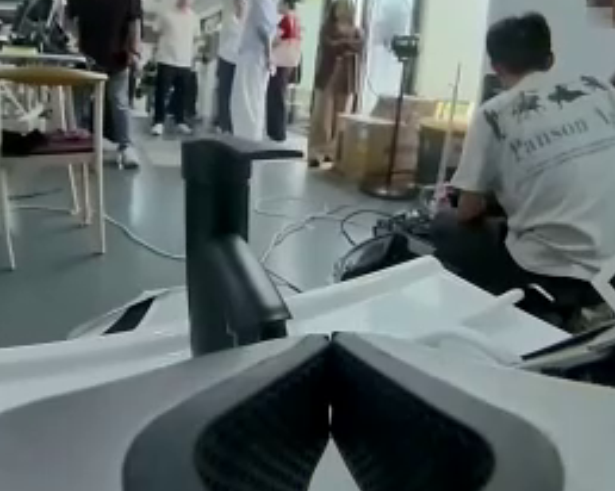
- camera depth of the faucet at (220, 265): 0.19 m
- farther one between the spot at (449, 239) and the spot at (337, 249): The spot at (337, 249)
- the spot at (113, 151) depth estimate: 2.76 m
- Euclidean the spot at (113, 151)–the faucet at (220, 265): 3.11 m
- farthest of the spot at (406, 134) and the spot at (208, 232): The spot at (406, 134)
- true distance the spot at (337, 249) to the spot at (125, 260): 0.88 m
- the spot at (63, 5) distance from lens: 1.48 m
